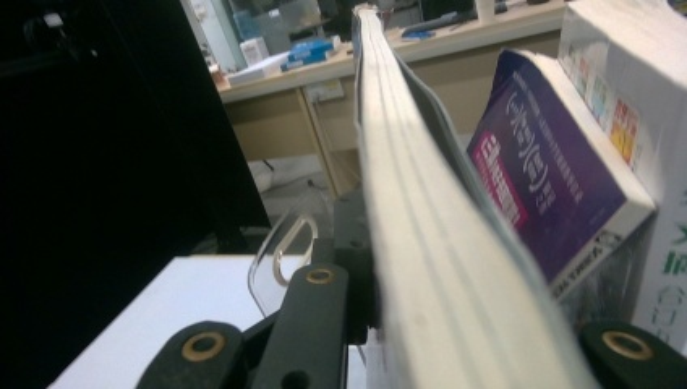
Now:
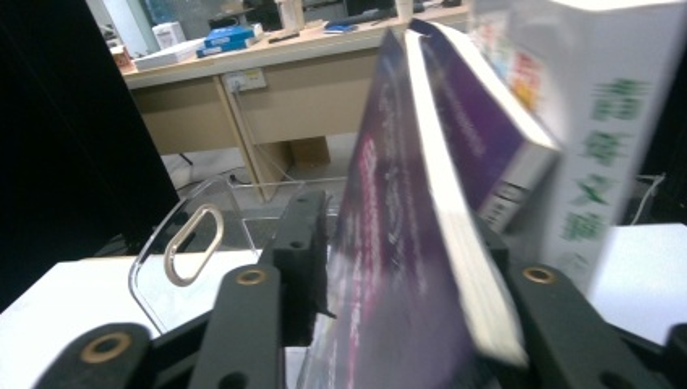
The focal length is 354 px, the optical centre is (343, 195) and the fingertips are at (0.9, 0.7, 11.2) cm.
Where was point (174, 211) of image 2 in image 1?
[280, 221]
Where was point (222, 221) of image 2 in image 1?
[317, 229]
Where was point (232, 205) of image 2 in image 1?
[324, 214]
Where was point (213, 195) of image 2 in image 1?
[309, 206]
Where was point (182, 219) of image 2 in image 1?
[286, 228]
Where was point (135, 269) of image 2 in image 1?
[252, 270]
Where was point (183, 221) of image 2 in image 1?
[287, 229]
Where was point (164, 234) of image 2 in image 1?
[272, 240]
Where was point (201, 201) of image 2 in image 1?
[300, 212]
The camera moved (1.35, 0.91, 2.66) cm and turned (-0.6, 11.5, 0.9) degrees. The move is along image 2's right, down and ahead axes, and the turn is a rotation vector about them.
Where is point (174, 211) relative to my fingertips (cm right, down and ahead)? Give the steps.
In image 1: (280, 221)
Lens distortion: small, but there's too little parallax to triangulate reliably
Estimated depth ≈ 26.9 cm
Right of the camera = (x − centre x) × depth ÷ focal length = (174 − 343) × 26.9 ÷ 354 = -12.8 cm
Down from the camera = (y − centre y) × depth ÷ focal length = (211 − 195) × 26.9 ÷ 354 = 1.2 cm
From the fingertips = (right, down, depth) − fingertips = (-12.8, 1.2, 26.9) − (0.9, 0.7, 11.2) = (-13.7, 0.5, 15.7) cm
Would the fingertips close on that exact spot? no
